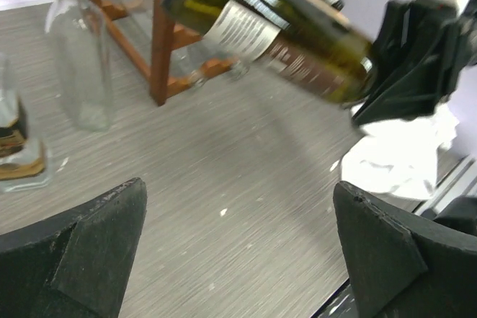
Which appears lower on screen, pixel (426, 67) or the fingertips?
the fingertips
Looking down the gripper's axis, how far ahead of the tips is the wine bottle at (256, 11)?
14.2 cm
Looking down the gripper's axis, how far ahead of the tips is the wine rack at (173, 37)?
30.7 cm
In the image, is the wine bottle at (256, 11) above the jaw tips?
yes
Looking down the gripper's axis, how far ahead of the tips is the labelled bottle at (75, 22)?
22.5 cm
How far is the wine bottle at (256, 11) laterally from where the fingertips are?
right 1.1 cm
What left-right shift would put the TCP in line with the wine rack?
left 9.5 cm
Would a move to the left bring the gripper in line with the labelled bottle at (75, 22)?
yes
